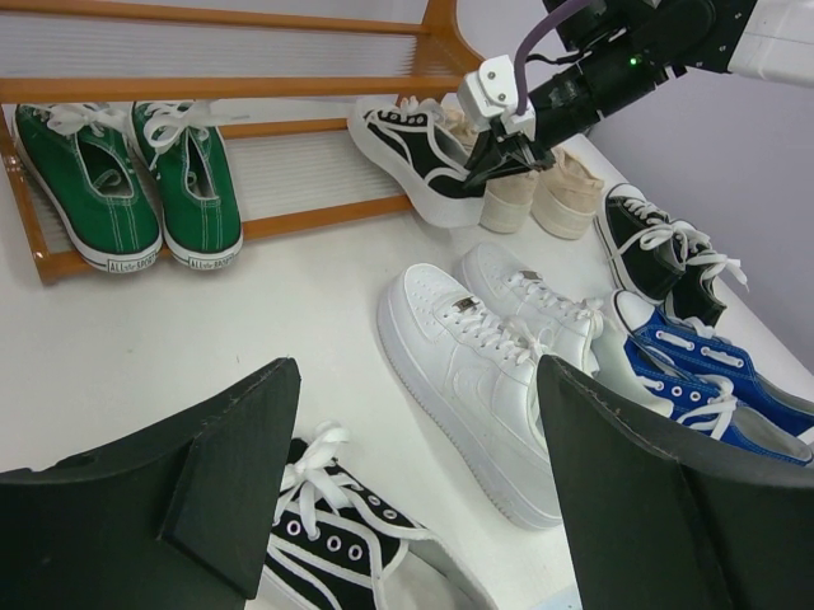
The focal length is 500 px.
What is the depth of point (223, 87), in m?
0.418
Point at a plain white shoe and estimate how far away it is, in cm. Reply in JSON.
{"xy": [467, 367], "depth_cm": 42.7}
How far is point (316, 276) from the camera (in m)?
0.527
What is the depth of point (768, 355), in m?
0.701
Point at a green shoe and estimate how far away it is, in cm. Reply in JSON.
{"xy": [176, 139], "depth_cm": 43.8}
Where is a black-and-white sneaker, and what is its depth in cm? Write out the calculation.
Location: (402, 139)
Edge pixels: (397, 181), (448, 133)
Span in the image = sqrt((448 - 397)^2 + (181 - 133)^2) = 70 px
True span: about 8.2 cm
Distance from the camera = focal length * true span / span in the image = 500 * 8.2 / 70 = 58.6 cm
